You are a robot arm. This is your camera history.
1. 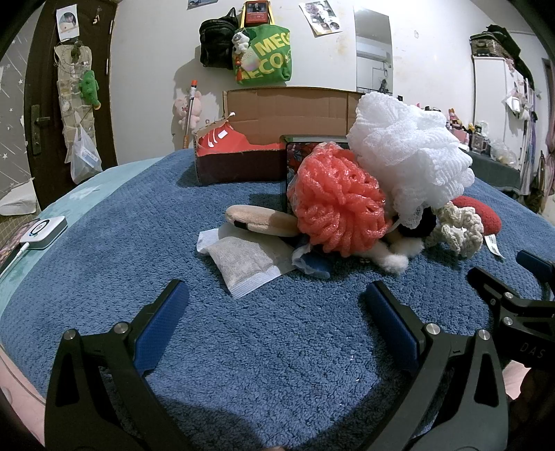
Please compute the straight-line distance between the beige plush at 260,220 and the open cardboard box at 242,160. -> About 130 millimeters, straight-line.
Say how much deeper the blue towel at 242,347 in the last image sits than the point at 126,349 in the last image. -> About 29 millimeters.
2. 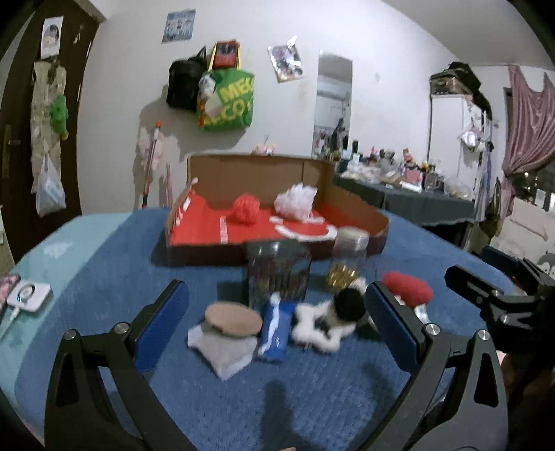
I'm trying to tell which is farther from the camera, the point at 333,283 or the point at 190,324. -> The point at 333,283 is the more distant one.
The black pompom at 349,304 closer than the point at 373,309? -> no
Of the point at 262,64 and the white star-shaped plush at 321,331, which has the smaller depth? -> The white star-shaped plush at 321,331 is the nearer one.
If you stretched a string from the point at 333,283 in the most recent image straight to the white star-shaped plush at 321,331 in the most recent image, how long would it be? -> roughly 82 millimeters
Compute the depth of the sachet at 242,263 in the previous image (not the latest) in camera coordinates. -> I'd estimate 116 millimeters.
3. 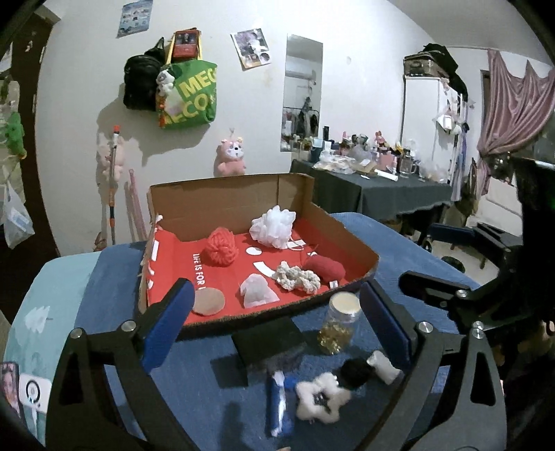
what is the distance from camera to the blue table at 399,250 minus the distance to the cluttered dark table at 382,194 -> Close to -497 millimeters.
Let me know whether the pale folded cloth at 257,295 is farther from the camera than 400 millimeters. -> no
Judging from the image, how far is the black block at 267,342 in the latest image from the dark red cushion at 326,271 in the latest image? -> I get 194 millimeters.
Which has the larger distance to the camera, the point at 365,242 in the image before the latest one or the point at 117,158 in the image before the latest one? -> The point at 117,158 in the image before the latest one sits farther back.
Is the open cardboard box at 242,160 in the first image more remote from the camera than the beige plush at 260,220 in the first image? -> yes
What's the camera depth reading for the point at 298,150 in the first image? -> Close to 155 millimeters.
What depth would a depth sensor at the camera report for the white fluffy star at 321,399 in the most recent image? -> I'd say 168 millimeters.
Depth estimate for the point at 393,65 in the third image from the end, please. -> The camera is 1032 millimeters from the point at 393,65 in the third image from the end.
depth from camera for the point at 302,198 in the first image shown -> 107 millimeters, roughly.
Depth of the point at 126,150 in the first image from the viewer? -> Looks like 1235 millimeters.
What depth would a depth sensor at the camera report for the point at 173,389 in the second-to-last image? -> That's 112 millimeters.
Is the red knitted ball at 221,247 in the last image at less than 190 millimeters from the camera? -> no
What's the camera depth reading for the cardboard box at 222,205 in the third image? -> It's 451 millimeters away.
